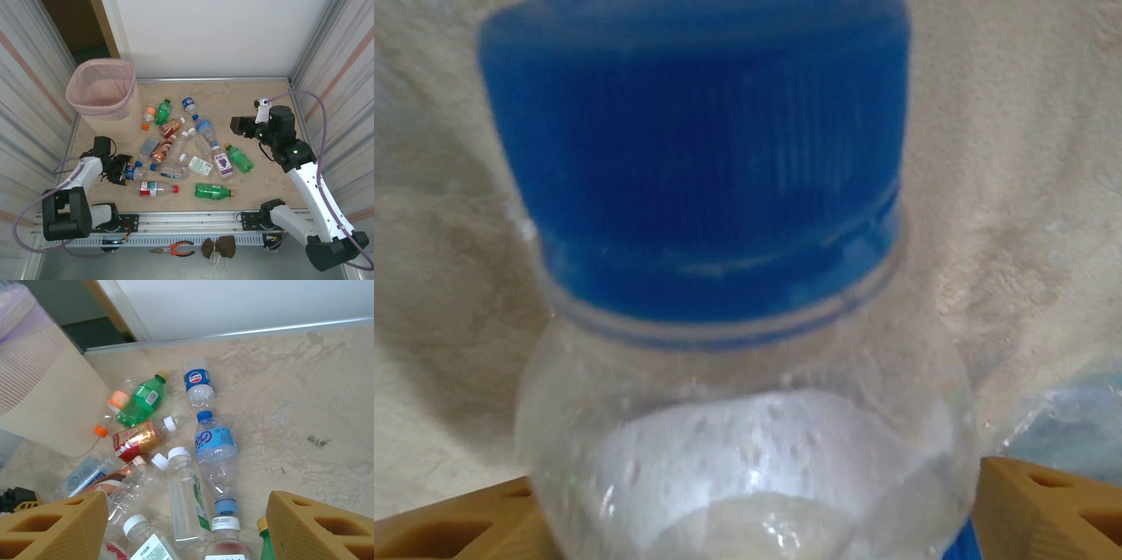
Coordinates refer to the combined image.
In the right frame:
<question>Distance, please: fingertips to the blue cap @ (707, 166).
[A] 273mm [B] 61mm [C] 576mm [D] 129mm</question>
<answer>B</answer>
